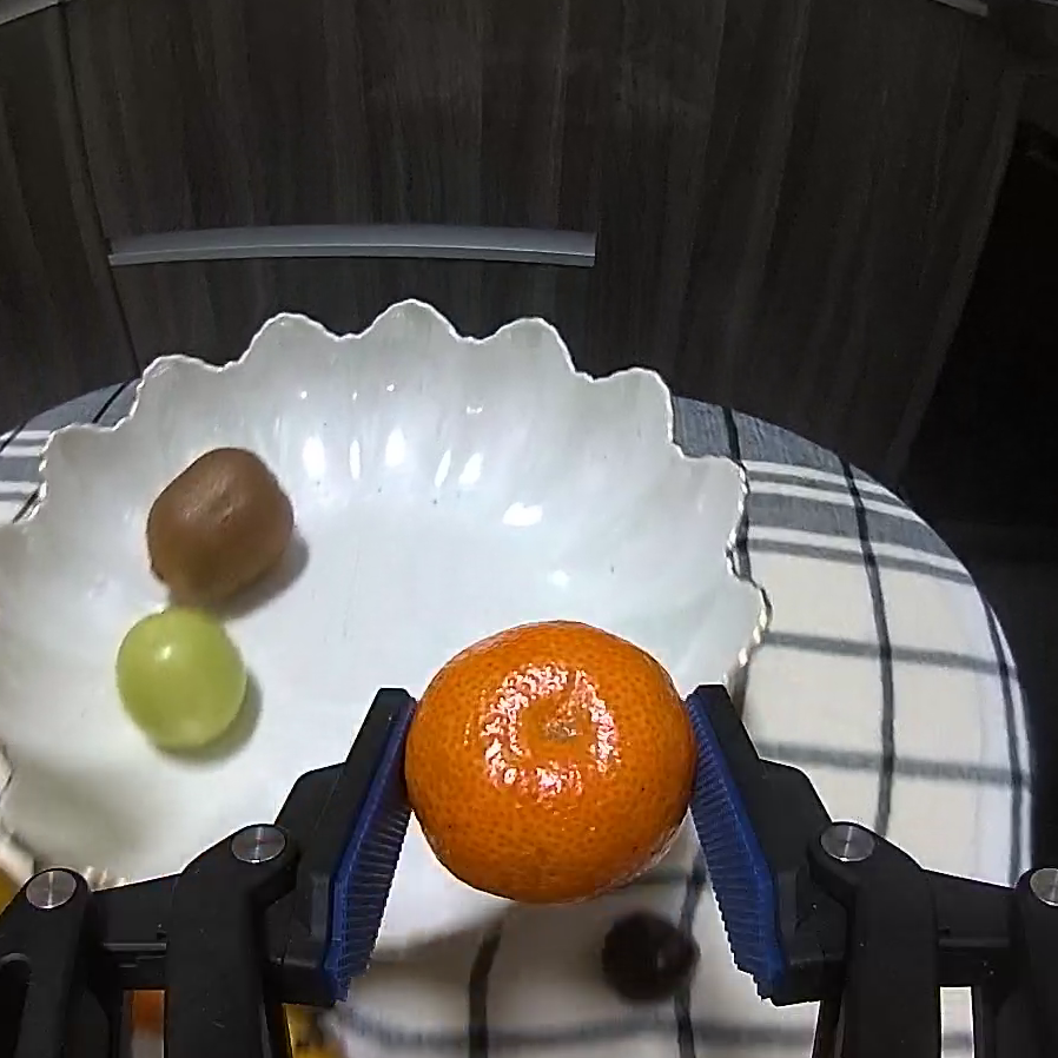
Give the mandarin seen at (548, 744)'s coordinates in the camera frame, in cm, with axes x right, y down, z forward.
(0.0, 3.1, 9.7)
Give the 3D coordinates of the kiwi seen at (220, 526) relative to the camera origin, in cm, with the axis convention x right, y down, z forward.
(-12.5, 0.4, 25.8)
